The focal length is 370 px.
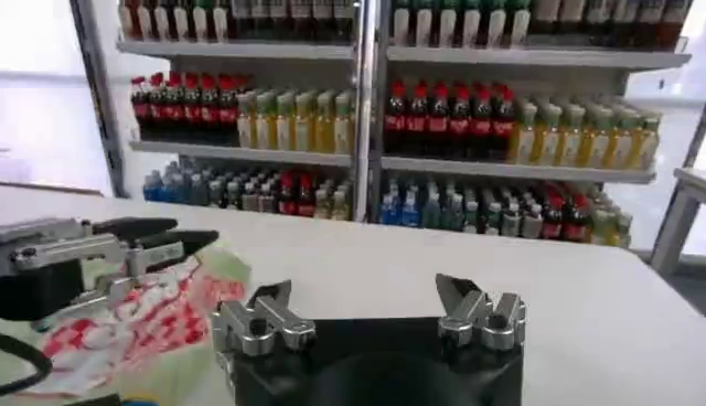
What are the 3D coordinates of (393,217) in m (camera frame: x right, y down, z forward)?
(0.132, 0.027, 1.352)

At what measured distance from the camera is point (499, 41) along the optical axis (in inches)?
45.57

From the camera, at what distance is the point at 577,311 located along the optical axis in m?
0.42

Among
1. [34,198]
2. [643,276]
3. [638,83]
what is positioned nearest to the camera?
[643,276]

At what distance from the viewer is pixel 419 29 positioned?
1177mm

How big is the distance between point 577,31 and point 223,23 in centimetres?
116.5

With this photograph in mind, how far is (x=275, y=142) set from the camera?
1.36m

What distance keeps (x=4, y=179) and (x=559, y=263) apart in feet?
10.51

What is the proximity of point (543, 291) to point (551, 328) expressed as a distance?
0.07 metres

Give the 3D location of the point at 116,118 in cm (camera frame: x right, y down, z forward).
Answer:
(-139.3, -53.1, 209.1)

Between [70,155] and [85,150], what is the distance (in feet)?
0.42

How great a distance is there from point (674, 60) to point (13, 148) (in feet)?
10.89

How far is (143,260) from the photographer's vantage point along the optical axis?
0.793 feet

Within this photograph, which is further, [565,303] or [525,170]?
[525,170]

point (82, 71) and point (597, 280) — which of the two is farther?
point (82, 71)

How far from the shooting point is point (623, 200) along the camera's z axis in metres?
1.66

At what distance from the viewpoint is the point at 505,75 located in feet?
4.64

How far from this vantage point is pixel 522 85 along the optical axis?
4.683 feet

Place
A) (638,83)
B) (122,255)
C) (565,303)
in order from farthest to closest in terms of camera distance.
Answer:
(638,83) > (565,303) > (122,255)

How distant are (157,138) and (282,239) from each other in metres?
1.12

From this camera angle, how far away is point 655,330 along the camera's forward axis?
393mm

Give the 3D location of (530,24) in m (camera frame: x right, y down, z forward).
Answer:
(0.543, -0.584, 1.139)

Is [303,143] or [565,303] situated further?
[303,143]
